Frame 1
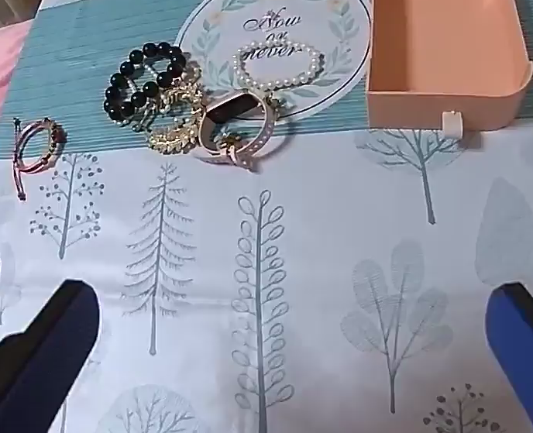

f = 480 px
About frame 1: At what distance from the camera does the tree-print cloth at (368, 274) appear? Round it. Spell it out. Thirty-four centimetres
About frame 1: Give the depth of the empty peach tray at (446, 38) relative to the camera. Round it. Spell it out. Thirty-nine centimetres
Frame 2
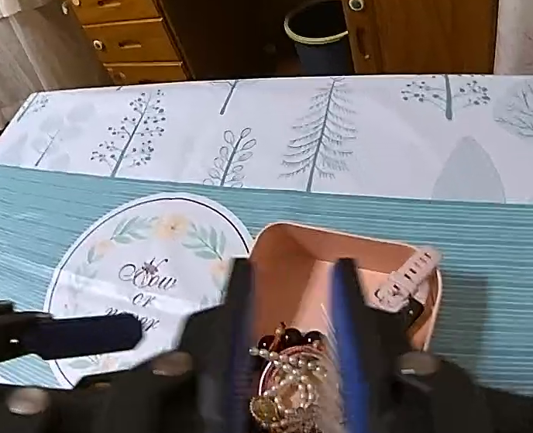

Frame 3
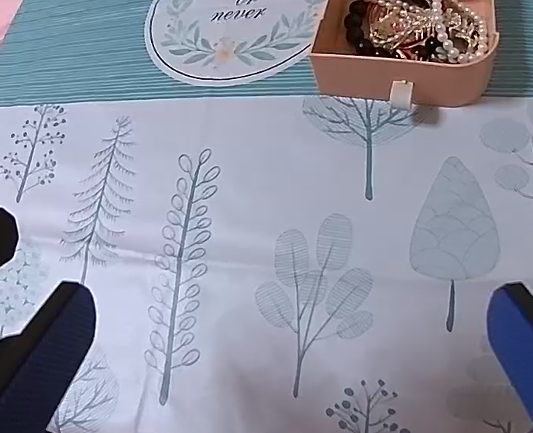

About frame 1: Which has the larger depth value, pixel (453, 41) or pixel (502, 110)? Pixel (453, 41)
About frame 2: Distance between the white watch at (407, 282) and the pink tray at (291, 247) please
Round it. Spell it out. Ten centimetres
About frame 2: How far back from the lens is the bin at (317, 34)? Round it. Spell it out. One hundred twenty-six centimetres
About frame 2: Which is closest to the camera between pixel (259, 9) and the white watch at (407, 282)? The white watch at (407, 282)
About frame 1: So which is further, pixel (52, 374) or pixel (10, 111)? Pixel (10, 111)
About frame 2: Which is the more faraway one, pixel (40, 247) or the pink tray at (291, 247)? Pixel (40, 247)
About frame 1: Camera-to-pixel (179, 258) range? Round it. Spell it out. Thirty-seven centimetres
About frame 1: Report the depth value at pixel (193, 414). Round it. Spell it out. Thirty-three centimetres
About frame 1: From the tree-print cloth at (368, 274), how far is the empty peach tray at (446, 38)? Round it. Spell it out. Twenty-three centimetres
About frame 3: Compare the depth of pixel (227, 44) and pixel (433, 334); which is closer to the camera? Pixel (433, 334)
